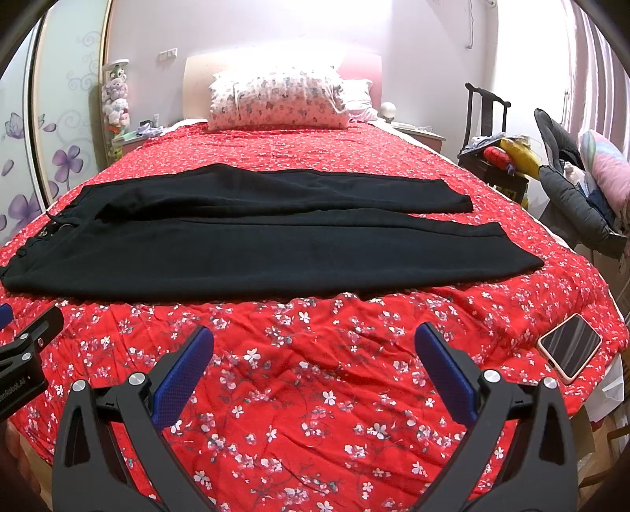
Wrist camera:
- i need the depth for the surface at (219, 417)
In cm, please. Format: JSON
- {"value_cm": 11.6}
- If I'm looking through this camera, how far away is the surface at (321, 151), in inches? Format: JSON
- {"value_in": 26.7}
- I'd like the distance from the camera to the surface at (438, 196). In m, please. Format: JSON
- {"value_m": 0.432}
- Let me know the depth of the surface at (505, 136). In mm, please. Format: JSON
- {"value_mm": 1063}
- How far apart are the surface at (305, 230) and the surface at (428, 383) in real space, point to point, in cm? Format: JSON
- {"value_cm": 21.6}
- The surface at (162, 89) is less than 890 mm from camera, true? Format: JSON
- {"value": false}
